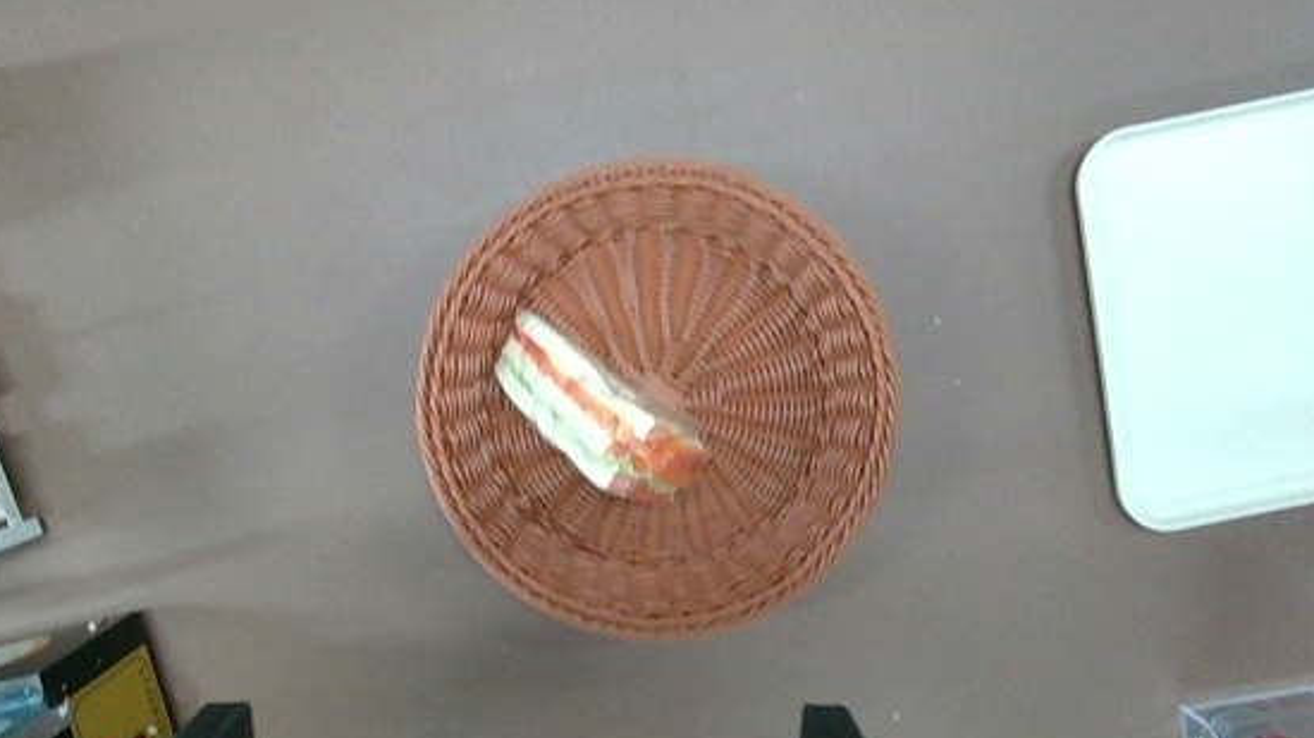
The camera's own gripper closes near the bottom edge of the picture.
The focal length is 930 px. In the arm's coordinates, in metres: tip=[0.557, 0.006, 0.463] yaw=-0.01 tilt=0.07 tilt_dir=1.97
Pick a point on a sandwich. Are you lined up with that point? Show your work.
Sandwich: at (598, 404)
Where the gripper would land: (594, 454)
Gap right in the picture: about 0.002 m
Gap up in the picture: about 0.025 m
Picture right, in the arm's axes = (cos(yaw), sin(yaw)) = (cos(-0.01), sin(-0.01)) = (1.000, -0.010)
Picture up, in the arm's axes = (-sin(yaw), cos(yaw)) = (0.010, 1.000)
Move = gap right * picture right + gap up * picture up = 0.002 * (1.000, -0.010) + 0.025 * (0.010, 1.000) = (0.002, 0.025) m
Goal = tip + move = (0.557, 0.006) + (0.002, 0.025) = (0.559, 0.031) m
Length of the move = sqrt(0.002^2 + 0.025^2) = 0.025 m
Lined up (within 0.02 m)? 0.025 >= 0.02, so no
